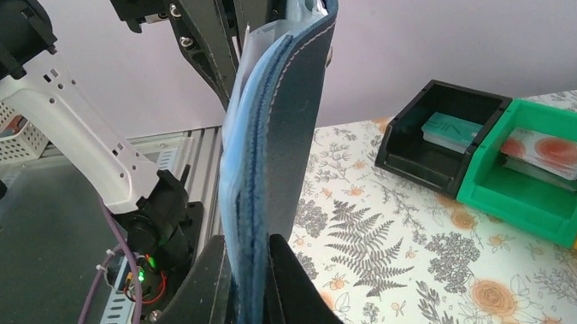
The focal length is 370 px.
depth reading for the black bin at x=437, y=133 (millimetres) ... 596
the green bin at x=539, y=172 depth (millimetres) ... 492
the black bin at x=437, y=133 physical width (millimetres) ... 123
